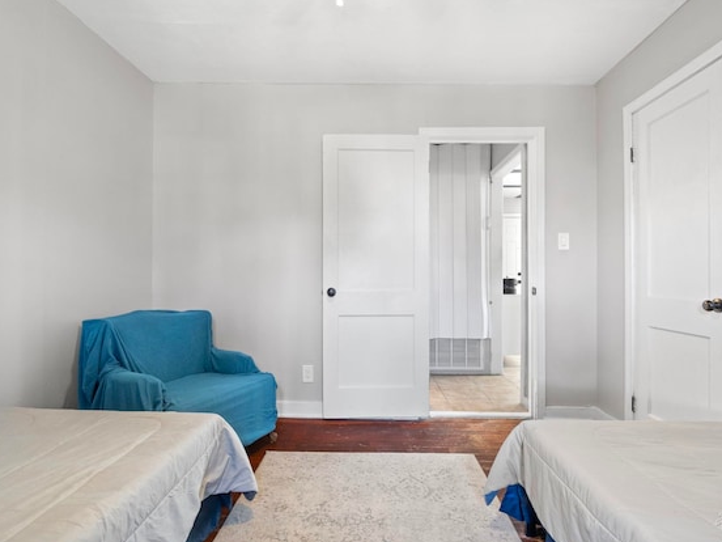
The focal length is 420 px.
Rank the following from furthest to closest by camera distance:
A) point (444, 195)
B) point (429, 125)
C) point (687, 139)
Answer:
point (444, 195), point (429, 125), point (687, 139)

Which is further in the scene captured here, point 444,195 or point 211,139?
point 444,195

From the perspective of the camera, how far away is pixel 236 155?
3.06m

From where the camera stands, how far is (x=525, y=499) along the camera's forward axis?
162 centimetres

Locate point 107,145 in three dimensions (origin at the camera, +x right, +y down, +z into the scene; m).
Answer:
(-1.54, -0.76, 2.59)

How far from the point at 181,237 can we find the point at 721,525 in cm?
312

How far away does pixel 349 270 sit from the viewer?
2993 millimetres

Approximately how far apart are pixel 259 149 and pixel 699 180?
263 centimetres

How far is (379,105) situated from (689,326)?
7.61 ft

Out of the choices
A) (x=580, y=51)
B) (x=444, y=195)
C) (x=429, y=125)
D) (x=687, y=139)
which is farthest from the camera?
(x=444, y=195)

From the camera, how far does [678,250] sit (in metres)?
2.10

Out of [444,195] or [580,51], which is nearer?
[580,51]

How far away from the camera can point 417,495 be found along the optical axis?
192 cm

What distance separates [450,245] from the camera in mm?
4392

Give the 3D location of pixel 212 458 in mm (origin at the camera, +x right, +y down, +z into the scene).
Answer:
(-558, 708, 1578)

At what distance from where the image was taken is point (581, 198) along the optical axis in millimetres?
2958

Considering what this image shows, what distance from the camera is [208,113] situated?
10.1ft

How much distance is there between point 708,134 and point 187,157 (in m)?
3.10

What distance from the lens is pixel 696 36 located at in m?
2.00

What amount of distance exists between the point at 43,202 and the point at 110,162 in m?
0.62

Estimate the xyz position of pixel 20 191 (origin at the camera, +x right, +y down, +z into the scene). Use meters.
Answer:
(-1.56, -0.36, 1.94)

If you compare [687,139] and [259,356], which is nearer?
[687,139]

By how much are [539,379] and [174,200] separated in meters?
2.92
